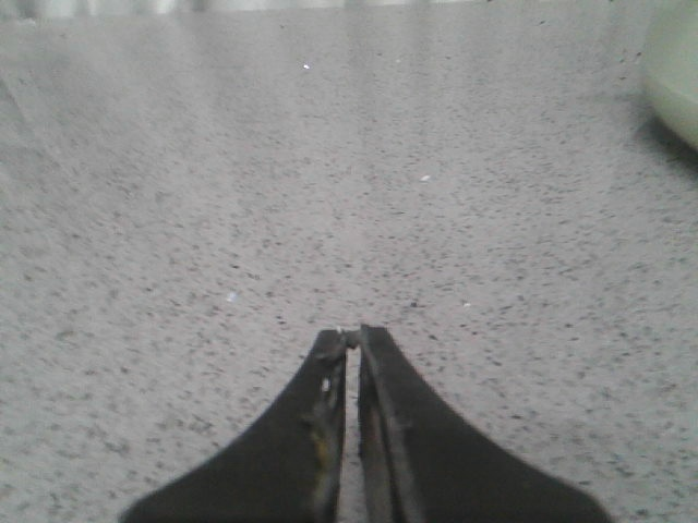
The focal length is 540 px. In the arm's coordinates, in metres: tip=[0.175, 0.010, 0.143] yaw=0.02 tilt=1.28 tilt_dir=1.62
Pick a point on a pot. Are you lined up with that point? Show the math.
Pot: pixel (676, 65)
Spot straight below the gripper: (355, 489)
Error right in the picture ≈ 0.150 m
Error up in the picture ≈ 0.173 m
Picture right, in the arm's axes = (cos(yaw), sin(yaw)) = (cos(0.02), sin(0.02)) = (1.000, 0.020)
Picture up, in the arm's axes = (-sin(yaw), cos(yaw)) = (-0.020, 1.000)
Move = error right * picture right + error up * picture up = 0.150 * (1.000, 0.020) + 0.173 * (-0.020, 1.000) = (0.147, 0.176) m
Target = tip + move = (0.175, 0.010) + (0.147, 0.176) = (0.322, 0.186) m
Length of the move = sqrt(0.147^2 + 0.176^2) = 0.229 m
Lined up (within 0.02 m)? 0.229 >= 0.02, so no
